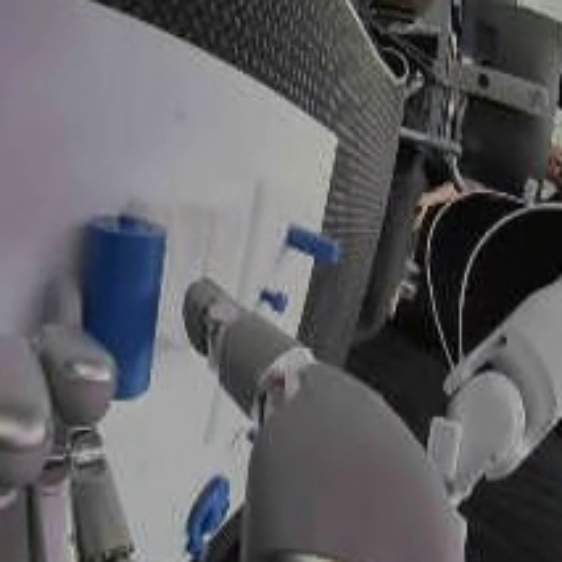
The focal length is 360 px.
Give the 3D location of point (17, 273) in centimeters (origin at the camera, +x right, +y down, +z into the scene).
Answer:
(-9.3, -0.6, 10.3)

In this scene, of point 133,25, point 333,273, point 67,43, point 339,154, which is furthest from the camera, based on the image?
point 333,273

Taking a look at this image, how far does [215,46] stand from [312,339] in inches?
14.27

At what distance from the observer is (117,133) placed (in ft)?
0.44

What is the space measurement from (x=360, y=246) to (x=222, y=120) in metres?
0.45

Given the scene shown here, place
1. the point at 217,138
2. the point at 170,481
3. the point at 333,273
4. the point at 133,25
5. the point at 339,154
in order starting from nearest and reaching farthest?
the point at 133,25, the point at 217,138, the point at 170,481, the point at 339,154, the point at 333,273

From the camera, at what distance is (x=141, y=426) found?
0.19 m

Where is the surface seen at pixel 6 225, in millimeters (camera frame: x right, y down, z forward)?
(-91, -20, 96)

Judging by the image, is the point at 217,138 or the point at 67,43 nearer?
the point at 67,43

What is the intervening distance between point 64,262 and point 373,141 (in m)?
0.49

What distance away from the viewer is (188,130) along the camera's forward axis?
0.566 feet

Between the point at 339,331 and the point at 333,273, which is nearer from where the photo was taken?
the point at 333,273

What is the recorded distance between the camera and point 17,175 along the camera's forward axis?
0.10 m

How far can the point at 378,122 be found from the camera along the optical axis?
539 mm

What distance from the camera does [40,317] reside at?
11.6cm

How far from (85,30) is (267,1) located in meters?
0.14

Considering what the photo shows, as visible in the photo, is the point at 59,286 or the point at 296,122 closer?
the point at 59,286

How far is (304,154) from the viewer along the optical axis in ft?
1.00

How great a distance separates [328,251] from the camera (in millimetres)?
286

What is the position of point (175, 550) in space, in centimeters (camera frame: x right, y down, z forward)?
(-9.1, 21.1, 29.2)

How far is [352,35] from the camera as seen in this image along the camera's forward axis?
37.1 centimetres

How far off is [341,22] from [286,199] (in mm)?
176

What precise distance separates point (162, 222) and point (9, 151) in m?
0.08
